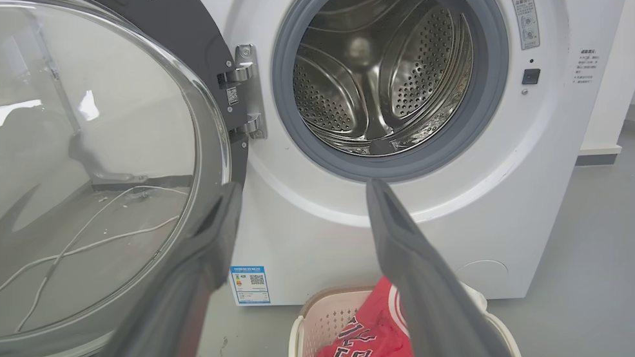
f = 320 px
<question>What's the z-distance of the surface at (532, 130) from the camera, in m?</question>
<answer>About 0.481 m.</answer>
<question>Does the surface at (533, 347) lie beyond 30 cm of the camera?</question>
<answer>Yes.</answer>
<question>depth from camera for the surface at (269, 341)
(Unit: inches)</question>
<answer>About 25.2 in.</answer>
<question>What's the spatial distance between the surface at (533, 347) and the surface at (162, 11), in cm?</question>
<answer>About 79.6 cm.</answer>
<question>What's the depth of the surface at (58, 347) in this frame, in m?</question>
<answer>About 0.256 m.</answer>
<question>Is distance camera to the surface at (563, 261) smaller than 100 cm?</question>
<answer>Yes.</answer>
